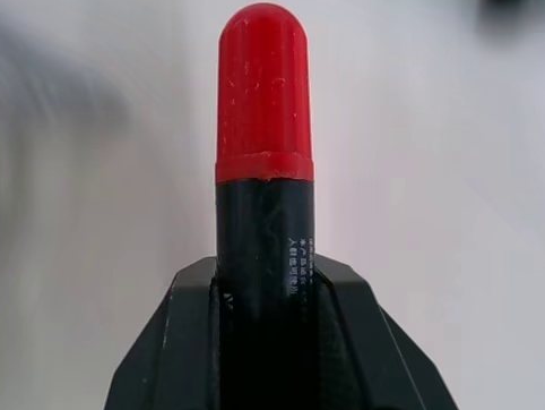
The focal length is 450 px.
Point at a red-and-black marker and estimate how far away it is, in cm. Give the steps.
Location: (265, 169)
Endpoints: (218, 254), (313, 252)
Apparent size = √((313 - 218)² + (254 - 252)²) = 95 px
True size ≈ 1.7 cm
Distance from the camera = focal length · true size / apparent size = 450 · 1.7 / 95 = 8.1 cm
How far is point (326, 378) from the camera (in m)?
0.070
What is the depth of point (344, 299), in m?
0.071
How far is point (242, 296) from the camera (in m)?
0.077
